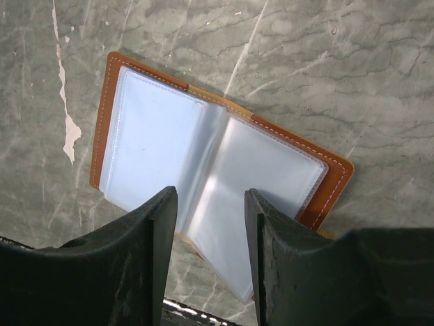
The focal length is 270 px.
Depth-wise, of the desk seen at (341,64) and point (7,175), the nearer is the desk seen at (341,64).
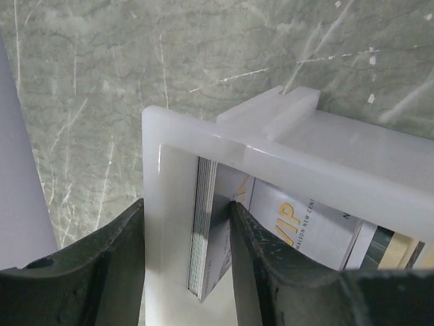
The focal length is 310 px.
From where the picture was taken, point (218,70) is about 17.3cm away.
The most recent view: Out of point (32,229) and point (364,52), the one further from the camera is point (32,229).
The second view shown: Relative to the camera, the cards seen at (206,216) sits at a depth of 13.2cm.
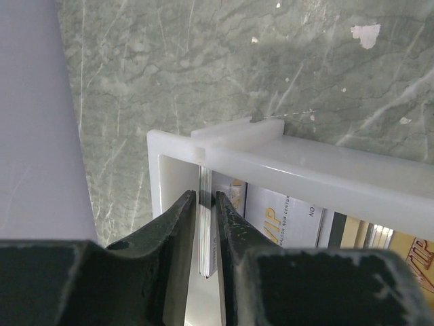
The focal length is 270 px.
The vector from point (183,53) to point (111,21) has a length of 9.6cm.
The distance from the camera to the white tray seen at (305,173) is 10.3cm.
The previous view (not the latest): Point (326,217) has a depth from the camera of 14.5cm.
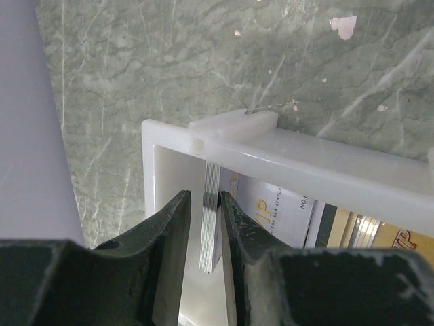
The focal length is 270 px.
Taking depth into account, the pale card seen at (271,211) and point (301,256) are 14.0cm apart.
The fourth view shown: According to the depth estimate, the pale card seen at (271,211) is 16.9cm from the camera.
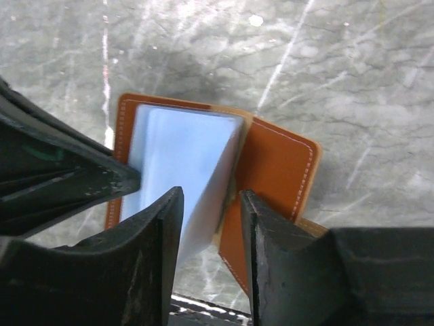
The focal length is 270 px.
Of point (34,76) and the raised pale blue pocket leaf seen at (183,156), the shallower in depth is the raised pale blue pocket leaf seen at (183,156).
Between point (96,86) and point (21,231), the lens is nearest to point (21,231).
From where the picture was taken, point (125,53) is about 20.3cm away.
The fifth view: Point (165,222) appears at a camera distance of 10.3cm.
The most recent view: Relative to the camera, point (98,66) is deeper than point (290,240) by 13.7cm.
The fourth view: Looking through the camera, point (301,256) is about 3.3cm away.
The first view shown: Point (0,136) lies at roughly 24.1cm from the camera.
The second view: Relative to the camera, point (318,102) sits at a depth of 15.1cm.
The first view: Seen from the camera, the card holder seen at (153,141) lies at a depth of 17.4cm.
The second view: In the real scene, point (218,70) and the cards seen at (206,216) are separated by 8.5cm, point to point.
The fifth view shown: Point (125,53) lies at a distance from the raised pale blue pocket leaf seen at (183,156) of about 10.5cm.
